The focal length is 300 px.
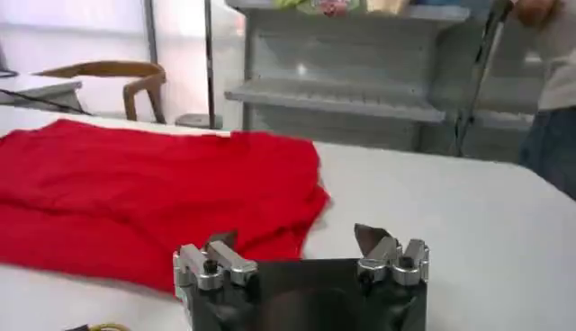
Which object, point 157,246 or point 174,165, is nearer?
point 157,246

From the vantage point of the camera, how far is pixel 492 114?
1.041m

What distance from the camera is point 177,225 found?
298 mm

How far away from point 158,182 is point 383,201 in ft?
0.935

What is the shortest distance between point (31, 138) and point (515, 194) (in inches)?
29.06

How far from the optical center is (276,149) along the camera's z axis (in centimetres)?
50.5

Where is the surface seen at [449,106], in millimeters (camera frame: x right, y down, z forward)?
(616, -252, 1155)

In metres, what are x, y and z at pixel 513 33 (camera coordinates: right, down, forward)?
(0.723, -0.447, 0.960)

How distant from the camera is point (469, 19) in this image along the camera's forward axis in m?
1.054

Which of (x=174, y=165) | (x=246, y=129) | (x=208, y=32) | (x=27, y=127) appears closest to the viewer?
(x=174, y=165)

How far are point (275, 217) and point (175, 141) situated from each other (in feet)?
0.922

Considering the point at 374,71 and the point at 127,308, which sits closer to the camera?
the point at 127,308

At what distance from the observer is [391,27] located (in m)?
1.365

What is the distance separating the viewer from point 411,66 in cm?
141.3

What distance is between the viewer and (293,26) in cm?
144.1

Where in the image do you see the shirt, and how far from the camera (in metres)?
(152, 194), 0.346 metres

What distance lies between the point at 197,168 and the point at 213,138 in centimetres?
10.3

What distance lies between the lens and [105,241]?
0.269m
